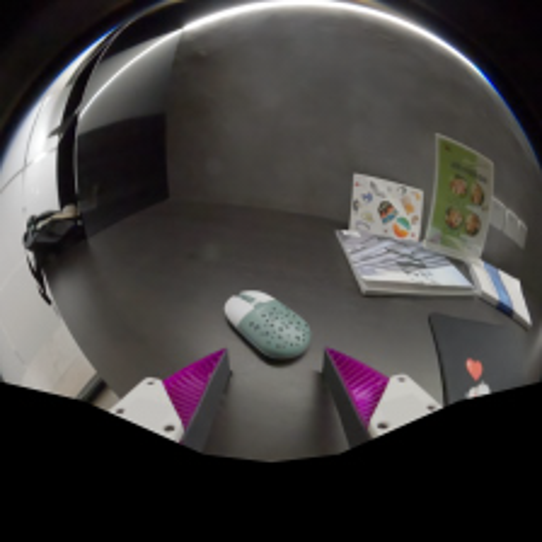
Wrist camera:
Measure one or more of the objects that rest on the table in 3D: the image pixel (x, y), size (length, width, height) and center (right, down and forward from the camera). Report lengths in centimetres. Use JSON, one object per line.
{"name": "green and white computer mouse", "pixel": [260, 318], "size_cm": [10.2, 5.1, 2.7], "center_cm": [-0.6, 5.8, 22.4]}

